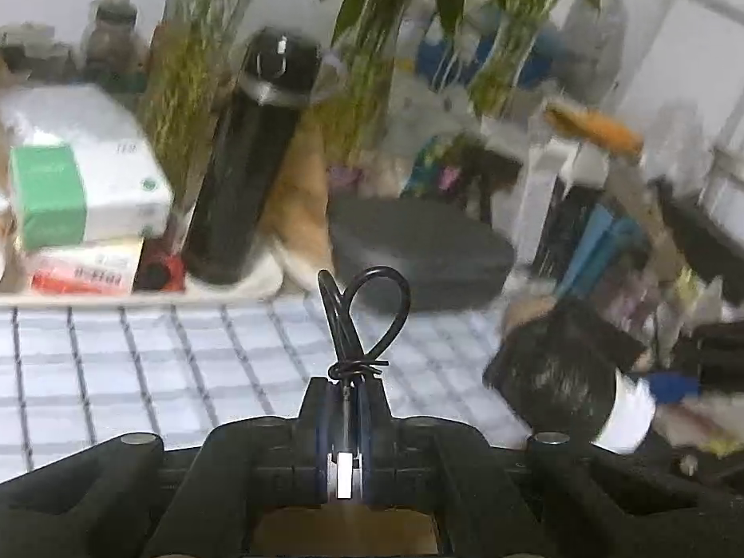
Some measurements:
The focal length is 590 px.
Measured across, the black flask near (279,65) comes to 61 millimetres.
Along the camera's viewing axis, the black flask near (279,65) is 445 millimetres out.
